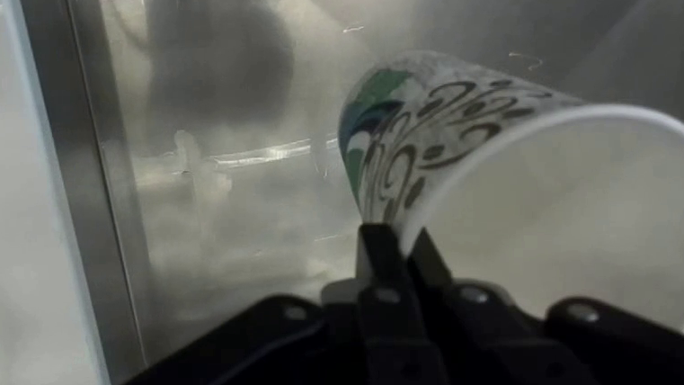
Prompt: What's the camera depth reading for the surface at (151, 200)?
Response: 454 mm

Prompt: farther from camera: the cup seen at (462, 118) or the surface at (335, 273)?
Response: The surface at (335, 273)

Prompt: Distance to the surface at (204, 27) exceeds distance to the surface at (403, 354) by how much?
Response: 321 mm

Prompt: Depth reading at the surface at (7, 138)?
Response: 253 mm

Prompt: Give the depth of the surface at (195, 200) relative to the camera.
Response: 462 mm

